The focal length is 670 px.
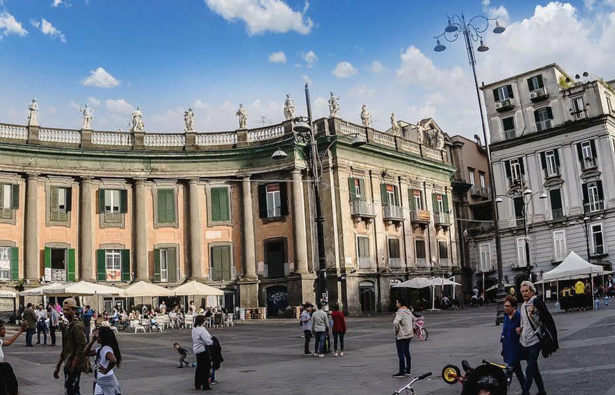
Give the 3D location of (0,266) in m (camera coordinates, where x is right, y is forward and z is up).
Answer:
(-18.12, 37.30, -4.14)

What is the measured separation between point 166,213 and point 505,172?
32.3 m

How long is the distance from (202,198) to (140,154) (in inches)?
198

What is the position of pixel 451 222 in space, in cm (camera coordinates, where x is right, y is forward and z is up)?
(1107, 5699, -194)

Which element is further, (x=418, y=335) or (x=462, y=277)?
(x=462, y=277)

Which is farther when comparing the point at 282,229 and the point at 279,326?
the point at 282,229

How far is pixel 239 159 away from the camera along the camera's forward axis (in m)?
44.6

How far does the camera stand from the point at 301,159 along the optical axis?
4401 centimetres

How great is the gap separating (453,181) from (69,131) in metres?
35.8

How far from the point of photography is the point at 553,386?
478 inches

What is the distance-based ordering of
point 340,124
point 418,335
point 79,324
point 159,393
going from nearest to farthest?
1. point 79,324
2. point 159,393
3. point 418,335
4. point 340,124

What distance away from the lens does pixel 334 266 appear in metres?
42.8

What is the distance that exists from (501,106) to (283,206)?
2819 cm

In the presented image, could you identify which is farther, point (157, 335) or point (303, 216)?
point (303, 216)

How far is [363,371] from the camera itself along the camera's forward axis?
16.4m

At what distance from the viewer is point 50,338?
83.1 feet

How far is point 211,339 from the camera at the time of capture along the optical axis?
14.6m

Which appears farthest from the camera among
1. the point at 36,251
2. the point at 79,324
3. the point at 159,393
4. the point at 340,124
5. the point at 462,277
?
the point at 462,277

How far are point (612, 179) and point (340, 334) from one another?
4203cm

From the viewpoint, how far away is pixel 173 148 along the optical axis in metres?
43.4

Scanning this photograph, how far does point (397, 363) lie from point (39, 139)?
30.1 metres

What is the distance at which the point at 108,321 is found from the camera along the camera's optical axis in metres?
26.1

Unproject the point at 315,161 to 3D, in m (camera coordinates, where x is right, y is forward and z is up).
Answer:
(0.21, 27.55, 1.47)
